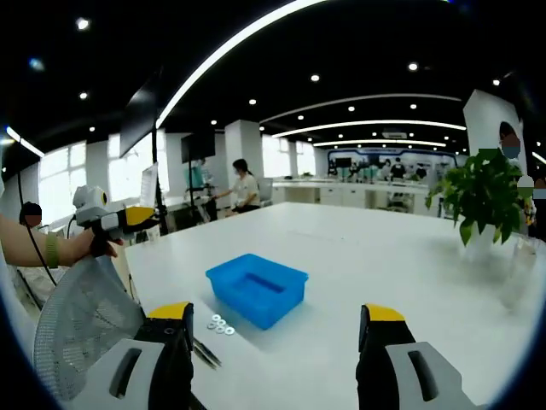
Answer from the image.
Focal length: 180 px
Question: Tell me how far into the scene the blue container at (257, 289) sits, measured from the camera.
Options: 0.11 m | 0.35 m | 0.20 m | 0.06 m
Answer: 0.35 m

Question: I'd like the distance from the camera to the washers at (220, 325).
Options: 0.12 m | 0.25 m
Answer: 0.25 m

Question: If you measured from the camera, how much farther would the spot at pixel (326, 102) be than the tweezers at (206, 352)?
Options: 6.37 m | 2.97 m
Answer: 2.97 m

Question: camera distance: the spot at pixel (244, 230) less than the spot at pixel (269, 199)?
Options: Yes | No
Answer: Yes

Question: Estimate depth: the spot at pixel (208, 205).
Options: 1.25 m | 2.69 m | 5.78 m | 0.58 m
Answer: 2.69 m

